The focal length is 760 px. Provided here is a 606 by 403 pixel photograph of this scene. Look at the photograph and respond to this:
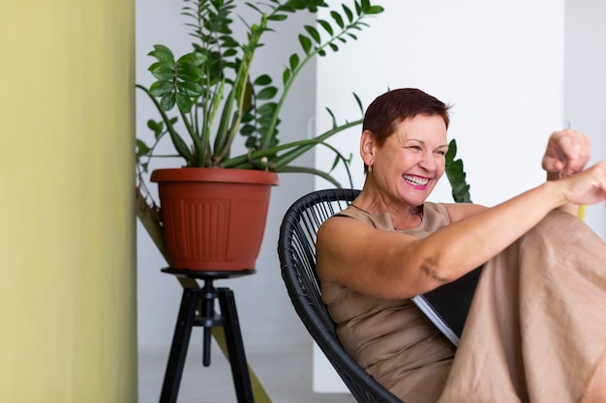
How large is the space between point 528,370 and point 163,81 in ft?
4.07

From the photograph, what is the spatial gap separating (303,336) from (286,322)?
149mm

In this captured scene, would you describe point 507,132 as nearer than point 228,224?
No

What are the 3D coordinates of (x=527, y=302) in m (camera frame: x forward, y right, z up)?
(1.09, 0.32, -0.15)

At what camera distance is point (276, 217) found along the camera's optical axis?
470 centimetres

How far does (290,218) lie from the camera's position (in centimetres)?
160

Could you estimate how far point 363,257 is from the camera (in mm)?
1262

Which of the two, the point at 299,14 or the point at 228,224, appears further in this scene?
the point at 299,14

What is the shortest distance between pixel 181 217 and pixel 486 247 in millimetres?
1225

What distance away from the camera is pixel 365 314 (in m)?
1.39

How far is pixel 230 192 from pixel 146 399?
56.4 inches

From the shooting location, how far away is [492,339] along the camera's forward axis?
1099 millimetres

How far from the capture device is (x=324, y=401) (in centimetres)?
317

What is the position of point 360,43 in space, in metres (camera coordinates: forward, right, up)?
(2.62, 0.20, 0.54)

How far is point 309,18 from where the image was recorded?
4.86 m

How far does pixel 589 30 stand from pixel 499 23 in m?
2.26

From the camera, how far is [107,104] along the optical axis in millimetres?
1389

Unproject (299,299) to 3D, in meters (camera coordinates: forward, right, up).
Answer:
(1.29, -0.01, -0.17)

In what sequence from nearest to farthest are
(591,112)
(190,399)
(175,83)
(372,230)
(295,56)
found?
(372,230)
(175,83)
(295,56)
(190,399)
(591,112)

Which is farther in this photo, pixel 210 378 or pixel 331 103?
pixel 210 378

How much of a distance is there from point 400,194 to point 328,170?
1193mm

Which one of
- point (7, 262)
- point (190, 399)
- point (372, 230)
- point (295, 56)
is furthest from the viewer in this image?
point (190, 399)

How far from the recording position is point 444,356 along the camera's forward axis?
1.33 m
